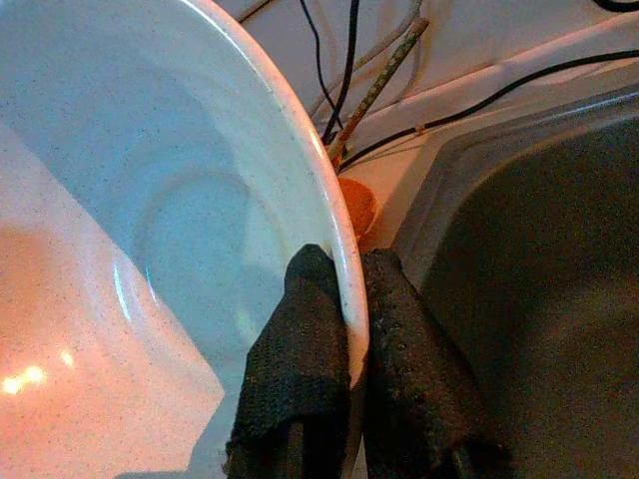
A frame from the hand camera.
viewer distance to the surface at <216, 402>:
0.13 metres
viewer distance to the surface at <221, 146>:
0.12 metres
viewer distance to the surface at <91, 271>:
0.15 metres
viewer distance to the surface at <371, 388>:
0.07 metres
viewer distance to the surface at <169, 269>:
0.14 metres
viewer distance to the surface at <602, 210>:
0.32 metres
